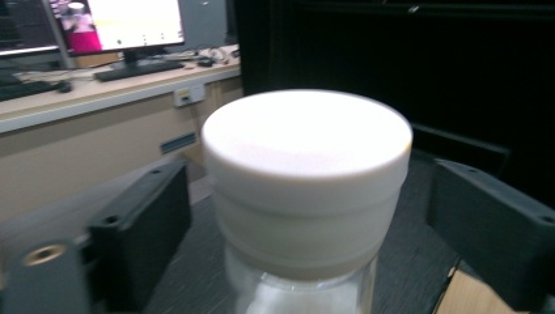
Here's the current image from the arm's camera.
When the monitor seen at (123, 26) and the surface at (195, 17) are compared by distance to the camera, the closer is the monitor seen at (123, 26).
Measured point to point, the monitor seen at (123, 26) and the surface at (195, 17) are 306.4 cm apart.
From the lens, the surface at (145, 187) is about 8.2 cm away.
The range from the camera to the surface at (96, 145) is 115.0 cm.
From the lens, the surface at (34, 32) is about 117.9 cm away.
The photo places the surface at (42, 157) at a depth of 103.0 cm.
